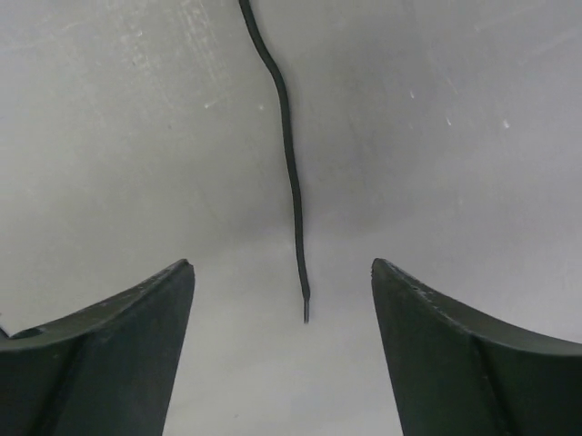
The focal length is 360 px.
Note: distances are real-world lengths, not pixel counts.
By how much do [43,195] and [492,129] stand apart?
22.8 cm

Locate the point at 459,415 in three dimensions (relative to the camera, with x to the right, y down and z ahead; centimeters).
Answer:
(3.6, 4.2, 7.5)

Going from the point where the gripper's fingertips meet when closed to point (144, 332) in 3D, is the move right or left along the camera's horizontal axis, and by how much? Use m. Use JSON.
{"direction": "left", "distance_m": 0.036}

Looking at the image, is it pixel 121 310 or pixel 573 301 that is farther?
pixel 573 301

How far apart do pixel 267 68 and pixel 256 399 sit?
211 mm

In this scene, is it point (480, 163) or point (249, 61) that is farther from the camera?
point (480, 163)

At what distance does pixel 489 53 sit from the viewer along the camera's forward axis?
0.163 metres

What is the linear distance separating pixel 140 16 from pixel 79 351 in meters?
0.139

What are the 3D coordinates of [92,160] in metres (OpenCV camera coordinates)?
(-0.096, -0.029, 0.171)

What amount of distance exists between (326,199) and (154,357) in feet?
0.375

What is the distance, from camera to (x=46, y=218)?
18.1 cm

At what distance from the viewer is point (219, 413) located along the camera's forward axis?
0.250 meters

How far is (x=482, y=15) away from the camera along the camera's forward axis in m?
0.156

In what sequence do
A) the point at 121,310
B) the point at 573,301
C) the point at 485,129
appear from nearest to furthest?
the point at 121,310, the point at 485,129, the point at 573,301

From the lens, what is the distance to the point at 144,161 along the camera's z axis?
0.173 metres

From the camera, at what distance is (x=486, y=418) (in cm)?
6.6

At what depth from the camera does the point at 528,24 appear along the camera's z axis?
159mm

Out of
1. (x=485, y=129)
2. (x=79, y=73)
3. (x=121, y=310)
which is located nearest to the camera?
(x=121, y=310)

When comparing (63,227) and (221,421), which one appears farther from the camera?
(221,421)

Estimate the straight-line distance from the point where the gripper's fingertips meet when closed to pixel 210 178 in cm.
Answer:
6.3

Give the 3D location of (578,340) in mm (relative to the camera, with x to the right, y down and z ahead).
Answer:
(199, 83, 244)

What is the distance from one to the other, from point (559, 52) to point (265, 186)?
0.152 metres

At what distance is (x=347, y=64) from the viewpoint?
16.1cm

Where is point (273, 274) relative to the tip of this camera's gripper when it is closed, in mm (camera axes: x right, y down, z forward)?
(-6, 11, 56)

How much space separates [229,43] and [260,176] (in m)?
0.062

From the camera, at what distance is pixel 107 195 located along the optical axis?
17.8 centimetres

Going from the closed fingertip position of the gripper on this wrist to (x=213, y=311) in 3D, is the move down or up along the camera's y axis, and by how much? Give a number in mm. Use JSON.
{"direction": "down", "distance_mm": 34}
